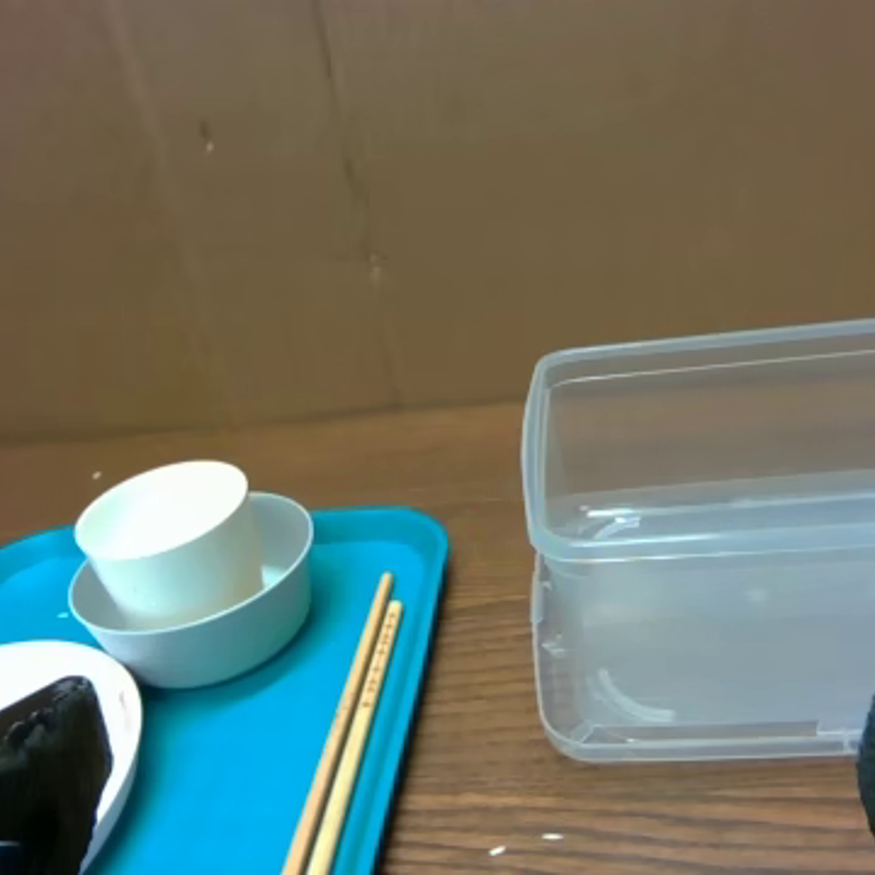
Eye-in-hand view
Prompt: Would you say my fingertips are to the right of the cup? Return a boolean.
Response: true

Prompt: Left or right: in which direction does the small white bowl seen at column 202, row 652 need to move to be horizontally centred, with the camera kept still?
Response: right

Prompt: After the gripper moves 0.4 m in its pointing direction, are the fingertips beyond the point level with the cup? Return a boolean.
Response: true

